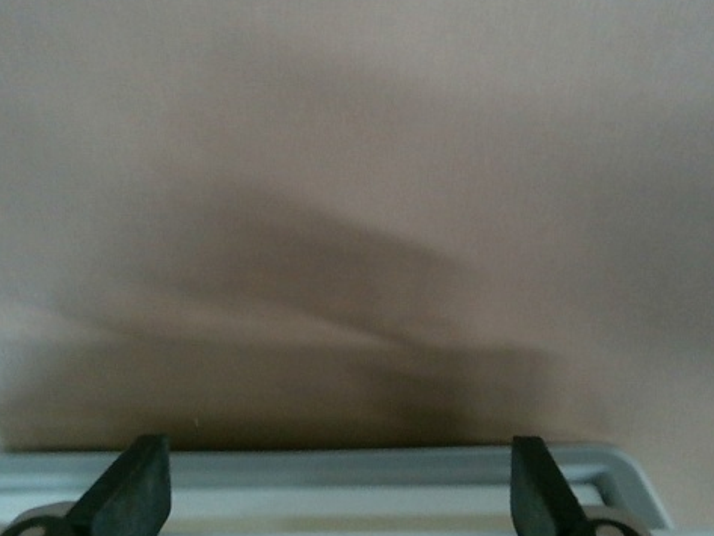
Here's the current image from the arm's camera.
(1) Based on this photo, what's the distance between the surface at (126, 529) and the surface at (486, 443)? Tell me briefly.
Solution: Best guess: 6.0in.
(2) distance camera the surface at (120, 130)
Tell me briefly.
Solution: It's about 7.2in away.
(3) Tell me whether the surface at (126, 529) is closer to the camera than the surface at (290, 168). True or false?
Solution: True.
